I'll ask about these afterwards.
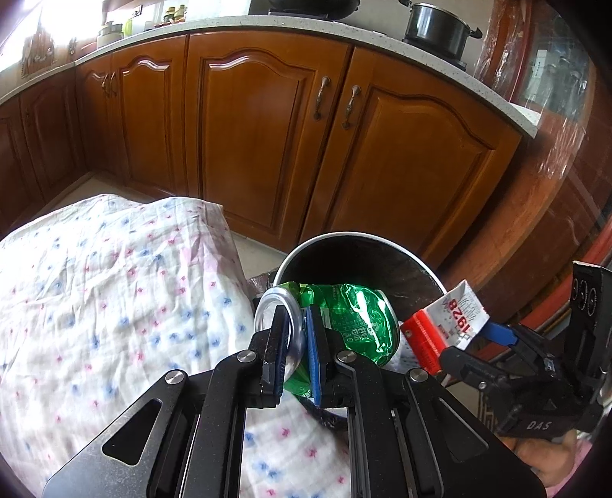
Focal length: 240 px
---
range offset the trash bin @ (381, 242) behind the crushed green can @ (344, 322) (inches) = 5.0
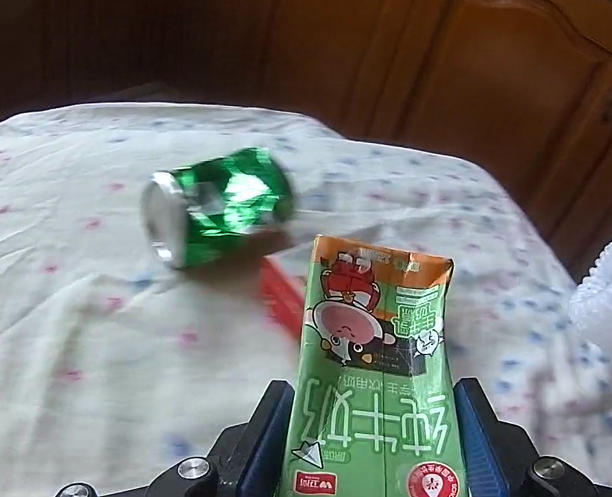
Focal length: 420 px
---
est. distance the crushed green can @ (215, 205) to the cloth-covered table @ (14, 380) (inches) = 5.5
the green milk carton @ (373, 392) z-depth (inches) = 4.1
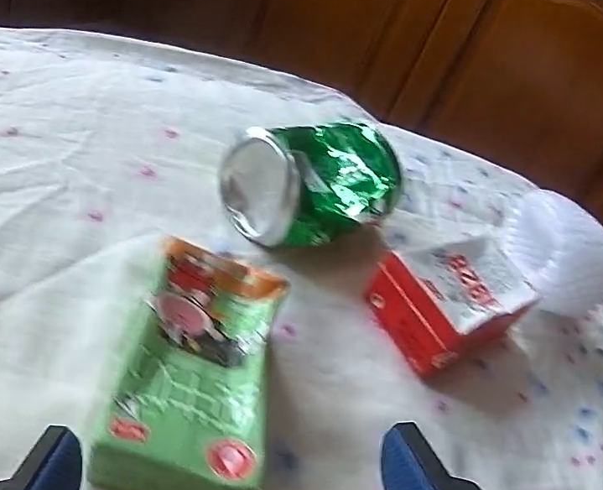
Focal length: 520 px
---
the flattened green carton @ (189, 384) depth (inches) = 5.5
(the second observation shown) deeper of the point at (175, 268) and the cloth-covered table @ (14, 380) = point at (175, 268)
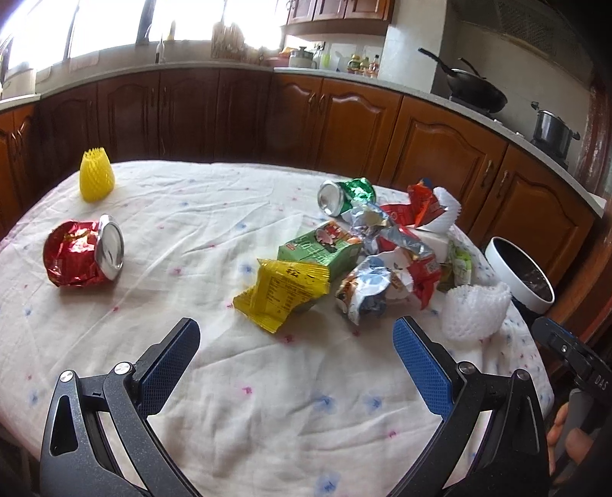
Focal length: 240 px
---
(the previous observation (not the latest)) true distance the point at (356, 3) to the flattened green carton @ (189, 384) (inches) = 34.5
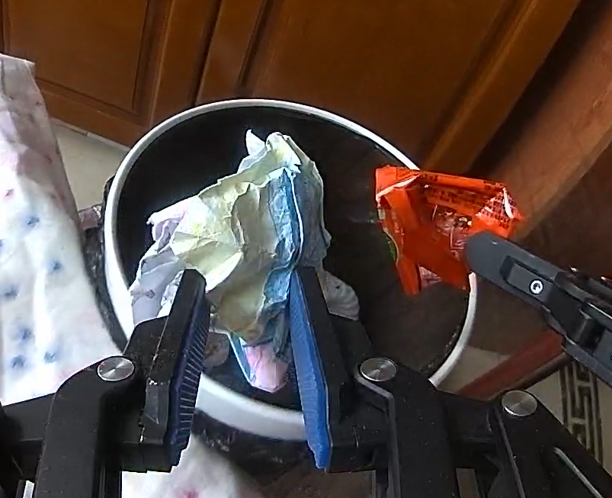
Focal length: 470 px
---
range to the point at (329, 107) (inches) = 25.5
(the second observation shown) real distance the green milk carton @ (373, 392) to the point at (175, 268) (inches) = 5.8
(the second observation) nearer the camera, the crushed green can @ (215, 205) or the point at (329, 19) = crushed green can @ (215, 205)
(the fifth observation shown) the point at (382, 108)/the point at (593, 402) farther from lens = point at (593, 402)
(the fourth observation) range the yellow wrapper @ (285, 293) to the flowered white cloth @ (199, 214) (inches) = 7.0
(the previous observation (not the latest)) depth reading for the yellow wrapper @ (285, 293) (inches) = 6.1
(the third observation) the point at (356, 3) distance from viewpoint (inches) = 34.0
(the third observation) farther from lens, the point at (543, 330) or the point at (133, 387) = point at (543, 330)
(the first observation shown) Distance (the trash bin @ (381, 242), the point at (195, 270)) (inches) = 7.8
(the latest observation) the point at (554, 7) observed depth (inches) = 18.6
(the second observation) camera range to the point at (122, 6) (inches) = 41.7
